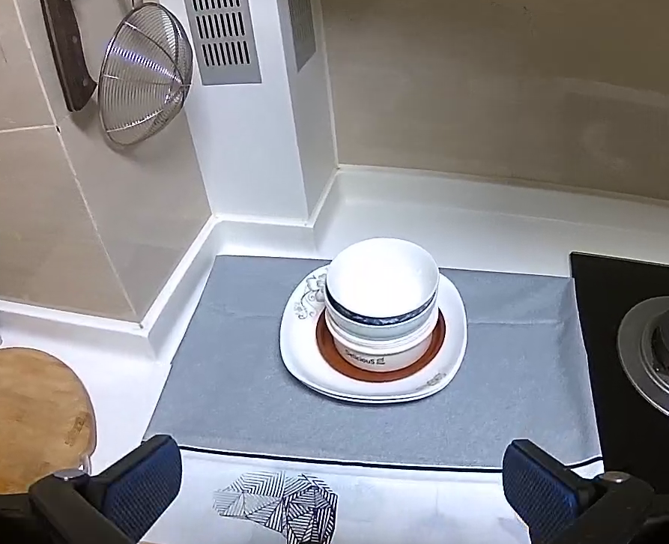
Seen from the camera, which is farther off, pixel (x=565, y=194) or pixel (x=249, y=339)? Pixel (x=565, y=194)
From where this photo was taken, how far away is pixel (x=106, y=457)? 0.561 metres
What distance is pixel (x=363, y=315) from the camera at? 0.550 metres
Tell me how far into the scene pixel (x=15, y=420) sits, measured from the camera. 0.589 metres
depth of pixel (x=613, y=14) 0.589 metres
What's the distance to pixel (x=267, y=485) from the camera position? 0.517 metres
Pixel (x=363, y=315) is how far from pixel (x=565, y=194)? 0.410 metres
